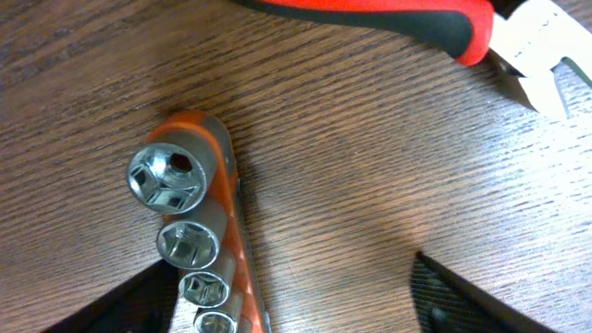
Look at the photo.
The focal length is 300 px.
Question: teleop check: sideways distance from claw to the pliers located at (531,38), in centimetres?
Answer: It's 4.7 cm to the right.

